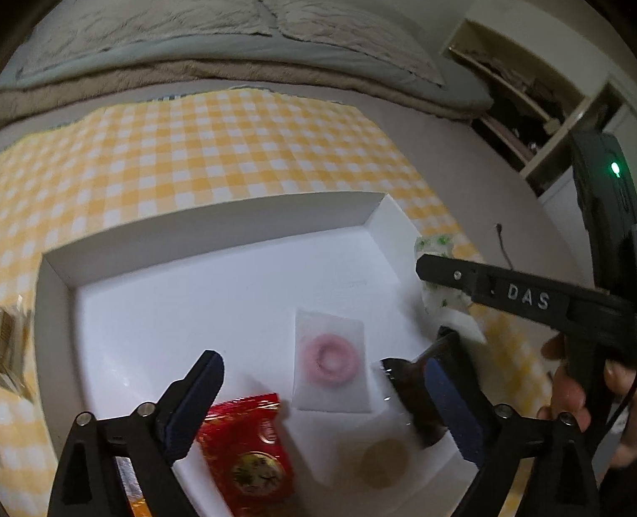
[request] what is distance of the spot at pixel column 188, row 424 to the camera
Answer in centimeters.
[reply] 7.0
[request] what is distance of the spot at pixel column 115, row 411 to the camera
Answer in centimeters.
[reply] 11.0
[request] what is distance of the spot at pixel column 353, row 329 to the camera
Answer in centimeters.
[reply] 20.1
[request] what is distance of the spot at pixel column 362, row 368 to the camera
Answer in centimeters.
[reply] 18.5
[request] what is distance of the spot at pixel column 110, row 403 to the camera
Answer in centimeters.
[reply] 11.2
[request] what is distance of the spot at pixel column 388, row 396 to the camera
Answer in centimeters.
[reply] 17.9
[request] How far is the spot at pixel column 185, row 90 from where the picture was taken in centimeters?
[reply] 39.1
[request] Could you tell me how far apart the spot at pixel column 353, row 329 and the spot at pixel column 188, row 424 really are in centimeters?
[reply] 14.8
